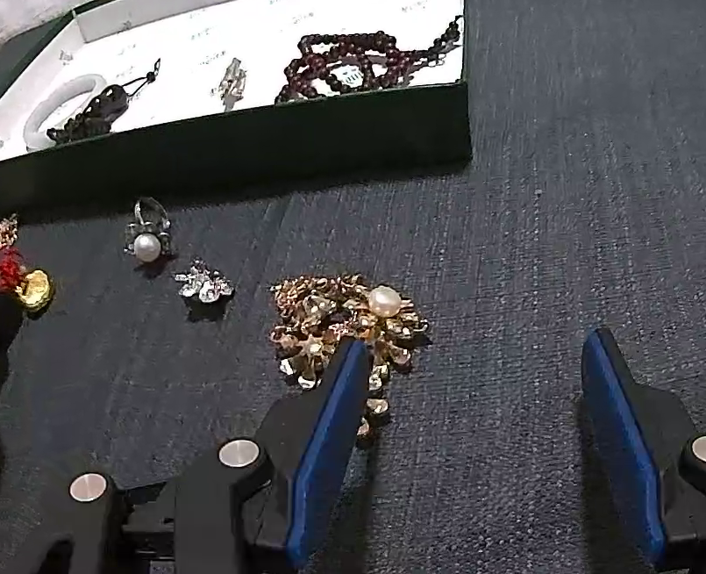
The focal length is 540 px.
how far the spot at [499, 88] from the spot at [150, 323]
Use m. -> Around 0.175 meters.
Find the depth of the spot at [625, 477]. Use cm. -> I'd say 7.7 centimeters.
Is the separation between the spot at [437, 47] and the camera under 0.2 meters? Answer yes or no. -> no
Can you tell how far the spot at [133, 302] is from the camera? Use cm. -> 19.8 centimeters, roughly.
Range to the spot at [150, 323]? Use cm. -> I'd estimate 18.9 centimeters.
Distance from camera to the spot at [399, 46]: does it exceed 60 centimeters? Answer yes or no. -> no
